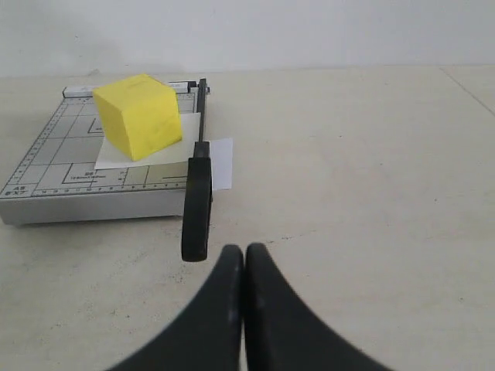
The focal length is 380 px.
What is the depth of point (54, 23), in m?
0.600
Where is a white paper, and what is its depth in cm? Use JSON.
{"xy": [220, 163], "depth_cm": 44.4}
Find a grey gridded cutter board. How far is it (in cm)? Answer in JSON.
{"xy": [55, 174], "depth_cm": 37.2}
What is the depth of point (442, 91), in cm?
57.8
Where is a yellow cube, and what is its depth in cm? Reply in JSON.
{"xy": [139, 115], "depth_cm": 36.5}
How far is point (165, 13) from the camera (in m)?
0.595
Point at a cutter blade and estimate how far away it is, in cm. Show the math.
Pixel: (198, 196)
Edges: (188, 169), (211, 171)
Apparent size = sqrt((211 - 188)^2 + (171 - 169)^2) = 23 px
True size ≈ 1.9 cm
Depth = focal length * true size / apparent size = 380 * 1.9 / 23 = 31.4 cm
